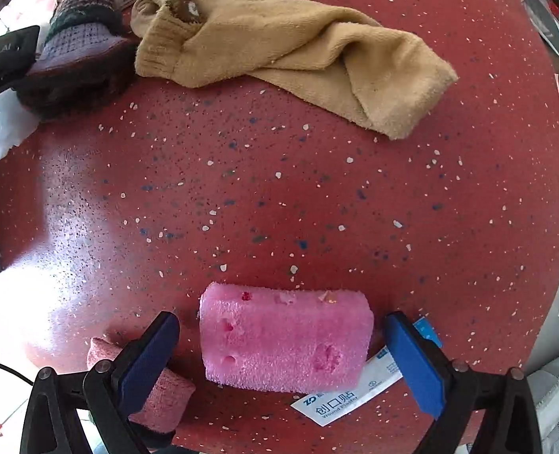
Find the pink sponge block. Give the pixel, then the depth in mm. (x=286, y=338), 87 millimetres
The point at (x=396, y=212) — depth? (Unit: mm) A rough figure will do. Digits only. 102
